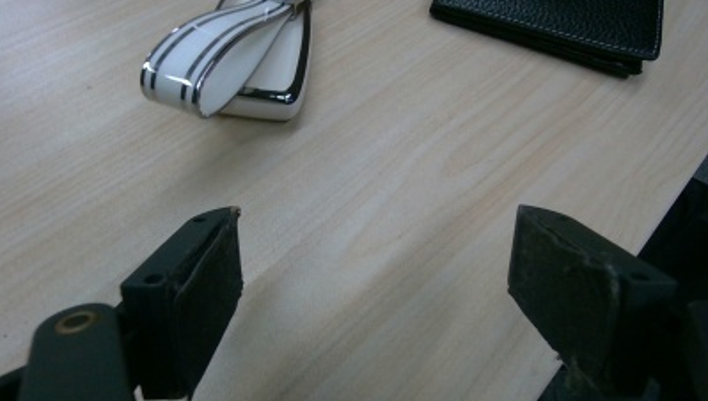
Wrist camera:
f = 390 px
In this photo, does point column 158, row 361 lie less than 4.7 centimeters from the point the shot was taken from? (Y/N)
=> N.
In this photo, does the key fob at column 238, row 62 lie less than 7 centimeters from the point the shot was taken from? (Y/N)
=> N.
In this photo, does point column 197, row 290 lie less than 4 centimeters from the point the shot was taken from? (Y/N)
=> N.
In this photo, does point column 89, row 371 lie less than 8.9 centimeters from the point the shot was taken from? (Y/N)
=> Y.
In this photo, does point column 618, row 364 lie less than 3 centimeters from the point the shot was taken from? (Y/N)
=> N.
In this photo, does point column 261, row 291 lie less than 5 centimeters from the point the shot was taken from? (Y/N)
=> N.
